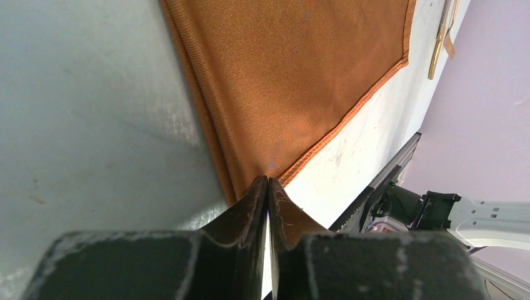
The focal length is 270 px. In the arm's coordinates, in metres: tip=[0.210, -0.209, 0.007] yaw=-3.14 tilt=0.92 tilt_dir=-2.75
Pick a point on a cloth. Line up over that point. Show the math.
Cloth: pixel (289, 60)
Going straight down, the gripper lands at: (257, 179)
Error right in the picture: about 0.021 m
Error up in the picture: about 0.063 m
Picture right, in the arm's axes = (cos(yaw), sin(yaw)) = (cos(-3.14), sin(-3.14)) = (-1.000, -0.002)
Picture up, in the arm's axes = (-sin(yaw), cos(yaw)) = (0.002, -1.000)
Move = error right * picture right + error up * picture up = 0.021 * (-1.000, -0.002) + 0.063 * (0.002, -1.000) = (-0.021, -0.063) m
Target = tip + move = (0.210, -0.209) + (-0.021, -0.063) = (0.189, -0.272) m
Distance to move = sqrt((-0.021)^2 + (-0.063)^2) = 0.066 m
Lined up before the move (within 0.02 m)? 0.066 >= 0.02, so no
